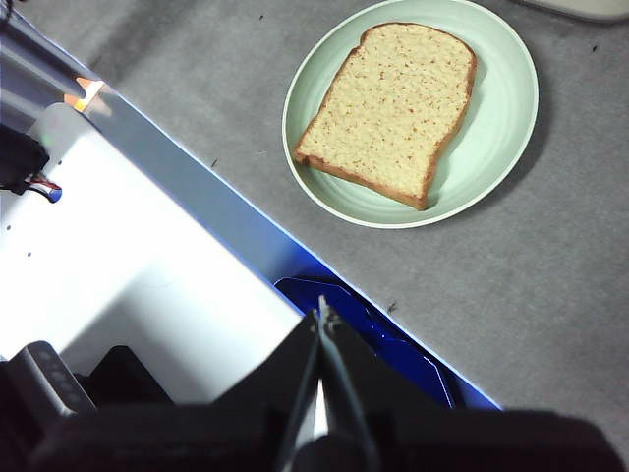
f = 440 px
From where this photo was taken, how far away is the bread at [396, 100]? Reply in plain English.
Measured from the camera, the bread at [396, 100] is 35.5 cm away.
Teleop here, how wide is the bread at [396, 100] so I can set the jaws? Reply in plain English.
Measured across, the bread at [396, 100] comes to 11.2 cm.
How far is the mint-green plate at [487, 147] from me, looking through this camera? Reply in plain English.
Seen from the camera, the mint-green plate at [487, 147] lies at a depth of 33.7 cm.
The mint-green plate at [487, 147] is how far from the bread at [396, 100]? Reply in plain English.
The distance of the bread at [396, 100] from the mint-green plate at [487, 147] is about 8.0 cm.
